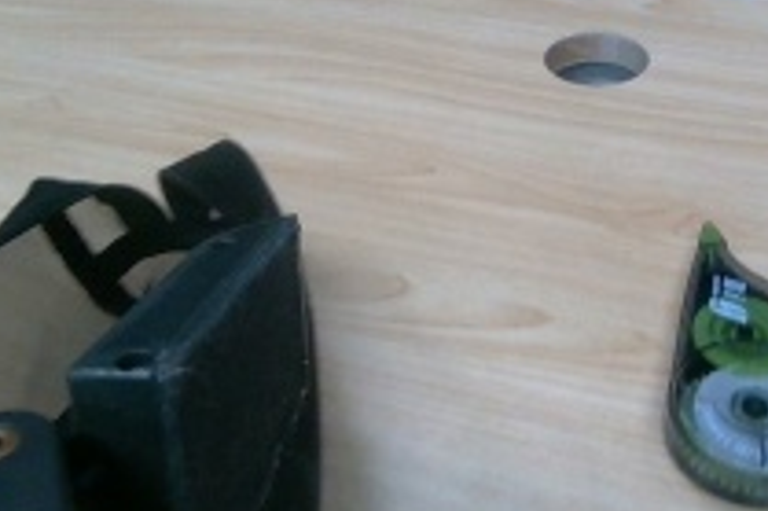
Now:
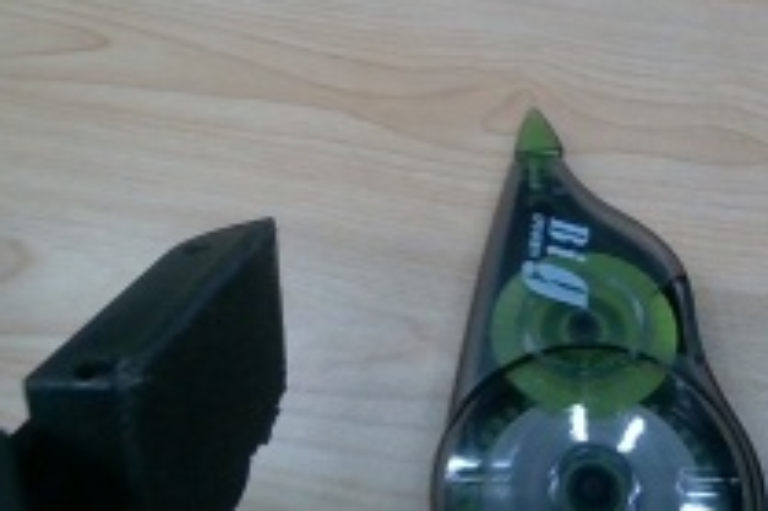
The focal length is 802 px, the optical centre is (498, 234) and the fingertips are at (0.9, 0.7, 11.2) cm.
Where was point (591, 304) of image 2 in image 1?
[749, 321]
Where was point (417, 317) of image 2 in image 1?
[640, 330]
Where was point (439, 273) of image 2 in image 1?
[652, 308]
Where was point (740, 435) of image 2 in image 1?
out of view
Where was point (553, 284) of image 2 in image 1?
[727, 310]
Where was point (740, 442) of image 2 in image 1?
out of view
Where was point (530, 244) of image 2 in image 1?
[713, 290]
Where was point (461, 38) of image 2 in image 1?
[654, 181]
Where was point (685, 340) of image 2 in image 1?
out of view
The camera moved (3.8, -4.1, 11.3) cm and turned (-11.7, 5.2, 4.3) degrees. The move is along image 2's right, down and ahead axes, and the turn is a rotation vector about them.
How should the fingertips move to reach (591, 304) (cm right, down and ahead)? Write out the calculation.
Same point in image 1: (749, 321)
Lens distortion: small
With the camera's turn undone = (749, 321) rotated by (11.7, -5.2, -4.3) degrees = (671, 141)
Shift in y = 141 − 304 = -163 px
Pixels from centre = 141 − 234 = -93 px
Depth = (focal length × move down − pixels from centre × move ahead) / shift = (802 × (-4.1) − (-93) × 11.3) / (-163) = (-3288.2 − (-1050.9)) / (-163) = -2237.3 / (-163) = 13.7 cm
Right of the camera = (x − centre x) × depth / focal length = (591 − 498) × 13.7 / 802 = 1.6 cm
Down from the camera = (y − centre y) × depth / focal length = (304 − 234) × 13.7 / 802 = 1.2 cm
From the fingertips = (right, down, depth) − fingertips = (1.6, 1.2, 13.7) − (0.9, 0.7, 11.2) = (0.7, 0.5, 2.5) cm
Would closing now pinch that exact spot? no
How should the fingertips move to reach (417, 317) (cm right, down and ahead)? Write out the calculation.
Same point in image 1: (640, 330)
Lens distortion: small
With the camera's turn undone = (640, 330) rotated by (11.7, -5.2, -4.3) degrees = (566, 157)
Shift in y = 157 − 317 = -160 px
Pixels from centre = 157 − 234 = -77 px
Depth = (focal length × move down − pixels from centre × move ahead) / shift = (802 × (-4.1) − (-77) × 11.3) / (-160) = (-3288.2 − (-870.1)) / (-160) = -2418.1 / (-160) = 15.1 cm
Right of the camera = (x − centre x) × depth / focal length = (417 − 498) × 15.1 / 802 = -1.5 cm
Down from the camera = (y − centre y) × depth / focal length = (317 − 234) × 15.1 / 802 = 1.6 cm
From the fingertips = (right, down, depth) − fingertips = (-1.5, 1.6, 15.1) − (0.9, 0.7, 11.2) = (-2.4, 0.9, 3.9) cm
Would closing now pinch that exact spot? no
